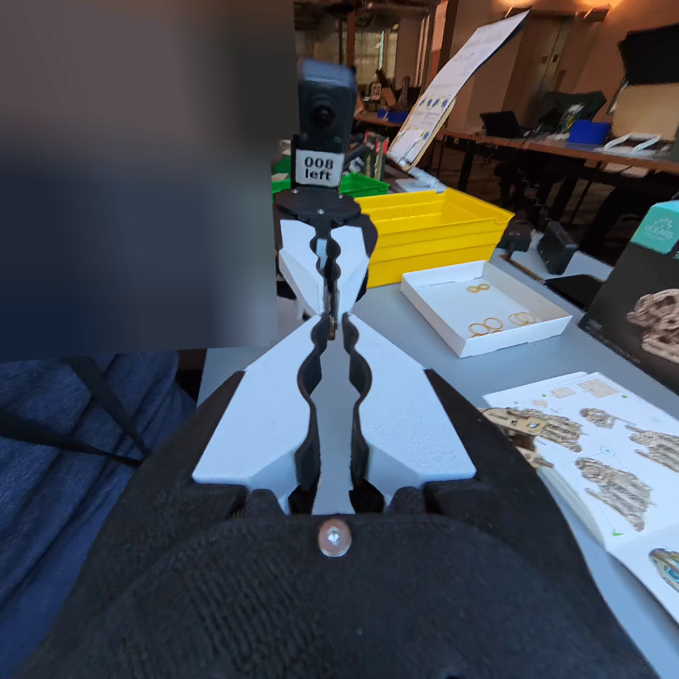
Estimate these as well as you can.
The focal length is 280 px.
**Let me know the depth of point 88,446.**
About 20.3 centimetres.

**How far away from the viewer does point 644,557 sit?**
About 21.1 centimetres.

**What depth would a depth sensor at the camera report for point 241,356?**
About 39.4 centimetres.

**Could you check if point 535,155 is closer to the camera than 400 centimetres? (Y/N)**
Y.

**Estimate the real-world distance between point 644,557 and point 241,356.**
About 42.8 centimetres.

**Is point 494,602 out past 7 centimetres from the camera? (Y/N)**
N.

